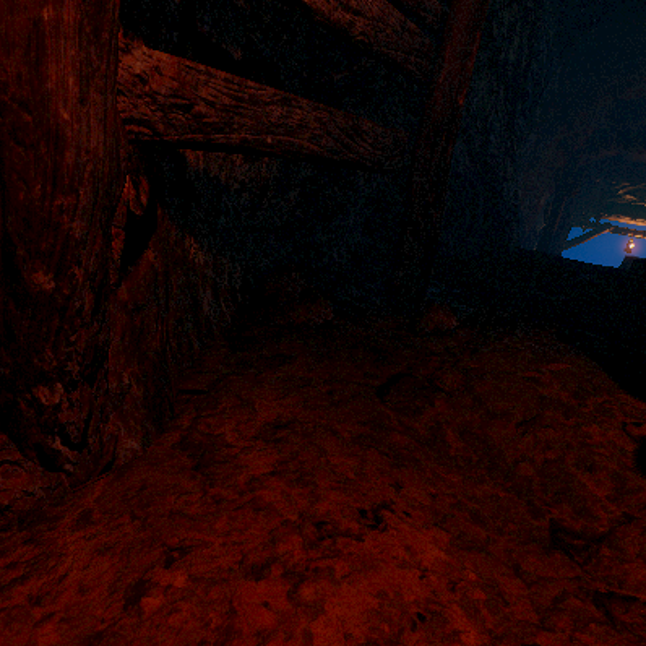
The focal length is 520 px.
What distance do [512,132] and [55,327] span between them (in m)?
6.30

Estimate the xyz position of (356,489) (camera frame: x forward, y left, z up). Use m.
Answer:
(1.36, -0.08, -0.43)

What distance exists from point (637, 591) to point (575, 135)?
10772 millimetres

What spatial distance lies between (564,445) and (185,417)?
1.28m

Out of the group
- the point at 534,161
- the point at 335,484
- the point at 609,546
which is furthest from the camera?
the point at 534,161

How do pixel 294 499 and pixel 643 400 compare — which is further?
pixel 643 400

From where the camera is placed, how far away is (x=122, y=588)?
0.88 meters

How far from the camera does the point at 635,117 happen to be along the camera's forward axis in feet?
33.5

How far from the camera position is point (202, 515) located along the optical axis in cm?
109

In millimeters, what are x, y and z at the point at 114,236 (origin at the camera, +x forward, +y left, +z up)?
(1349, 556, 230)

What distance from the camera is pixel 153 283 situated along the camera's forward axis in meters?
1.59

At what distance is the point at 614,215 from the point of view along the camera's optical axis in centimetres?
1481

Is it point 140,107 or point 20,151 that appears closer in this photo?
point 20,151

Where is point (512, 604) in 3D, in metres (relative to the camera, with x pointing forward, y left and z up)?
(1.16, -0.41, -0.61)

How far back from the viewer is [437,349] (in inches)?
98.1

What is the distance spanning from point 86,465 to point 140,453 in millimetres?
156

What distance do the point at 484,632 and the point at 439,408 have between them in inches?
39.4

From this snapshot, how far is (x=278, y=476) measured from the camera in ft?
4.23

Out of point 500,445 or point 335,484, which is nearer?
point 335,484

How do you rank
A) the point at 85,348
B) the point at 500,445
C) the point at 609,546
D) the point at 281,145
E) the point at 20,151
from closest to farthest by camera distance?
1. the point at 20,151
2. the point at 85,348
3. the point at 609,546
4. the point at 500,445
5. the point at 281,145

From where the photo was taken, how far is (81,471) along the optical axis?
1135 mm

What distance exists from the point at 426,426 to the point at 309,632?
1084 millimetres

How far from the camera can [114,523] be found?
1.03 metres
